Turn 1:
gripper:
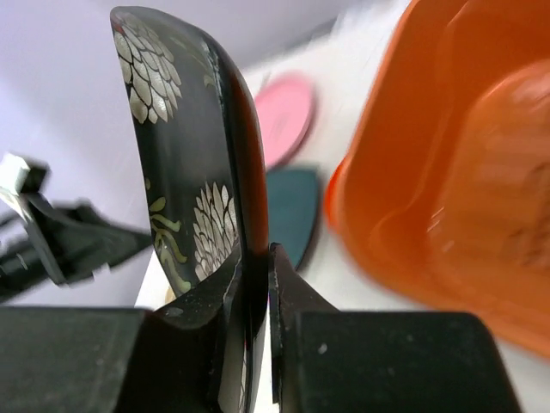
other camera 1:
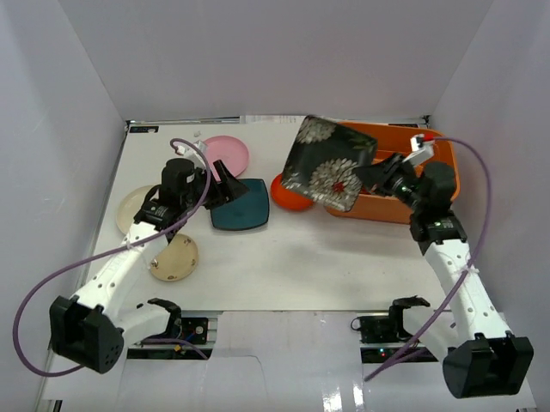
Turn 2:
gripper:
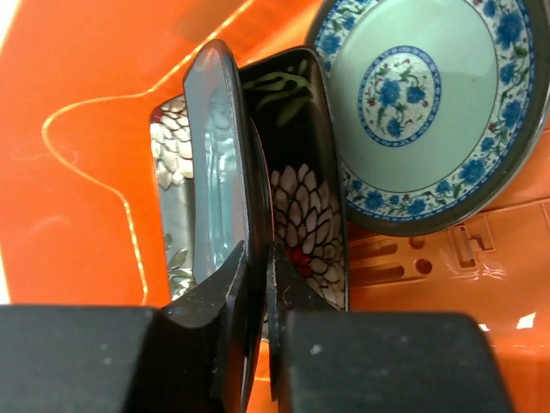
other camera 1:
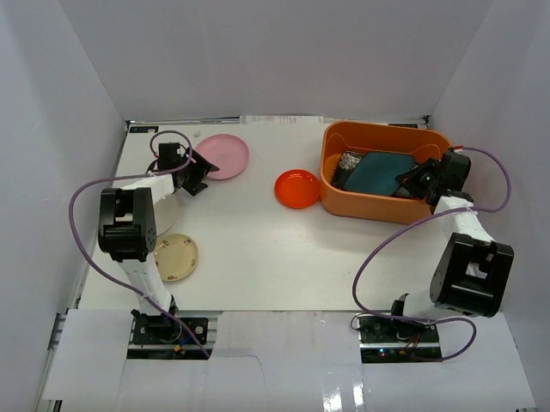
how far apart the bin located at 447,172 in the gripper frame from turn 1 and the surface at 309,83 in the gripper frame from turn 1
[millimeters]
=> Best guess: 360 millimeters.
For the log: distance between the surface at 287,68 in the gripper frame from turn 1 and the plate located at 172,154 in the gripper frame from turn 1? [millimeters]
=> Somewhere around 591 millimeters.
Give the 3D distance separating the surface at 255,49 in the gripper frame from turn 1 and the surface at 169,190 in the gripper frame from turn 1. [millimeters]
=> Just about 698 millimeters.
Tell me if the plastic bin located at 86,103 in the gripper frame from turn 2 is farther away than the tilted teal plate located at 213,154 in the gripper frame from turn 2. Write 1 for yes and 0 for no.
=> 1
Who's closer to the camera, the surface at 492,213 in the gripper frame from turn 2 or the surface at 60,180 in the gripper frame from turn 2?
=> The surface at 492,213 in the gripper frame from turn 2, by the look of it.
